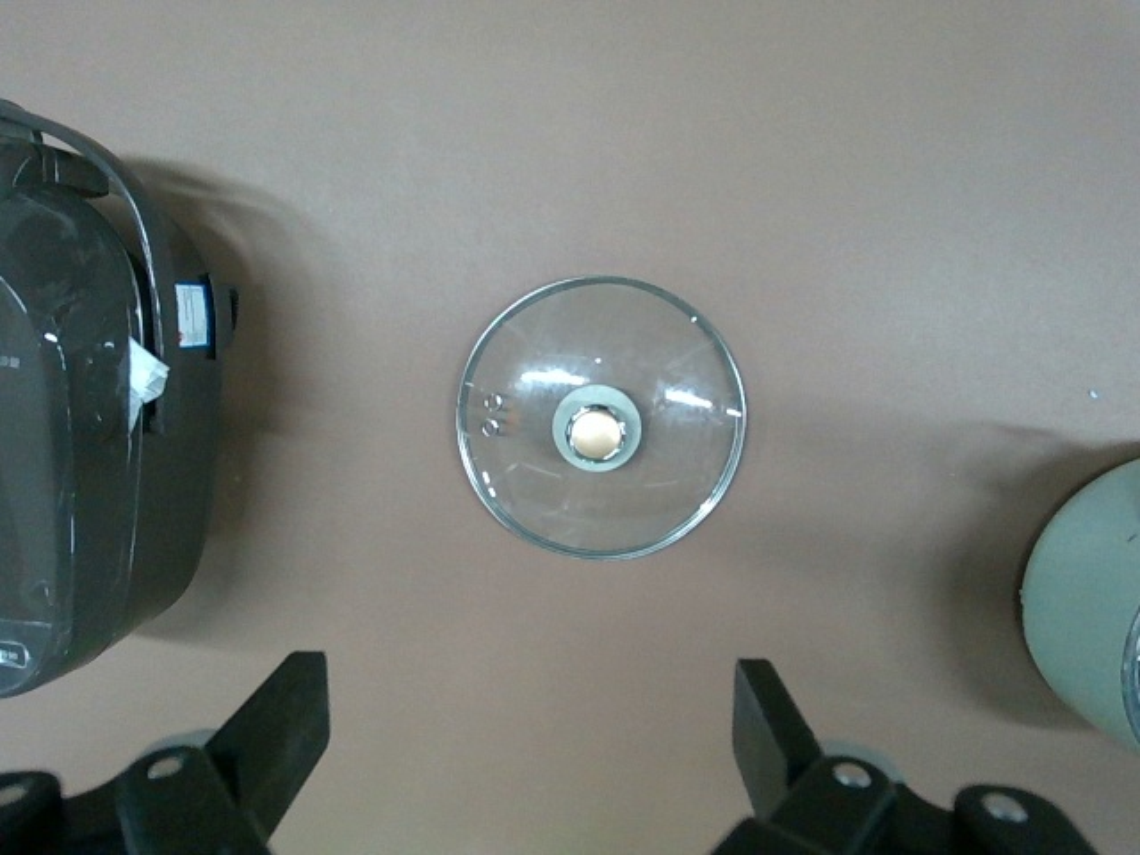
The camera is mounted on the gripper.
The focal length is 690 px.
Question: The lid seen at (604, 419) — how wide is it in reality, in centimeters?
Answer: 24.0cm

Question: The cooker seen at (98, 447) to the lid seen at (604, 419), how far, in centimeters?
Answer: 33.5cm

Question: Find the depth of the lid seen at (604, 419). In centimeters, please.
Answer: 52.9cm

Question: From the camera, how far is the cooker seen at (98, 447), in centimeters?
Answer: 42.3cm

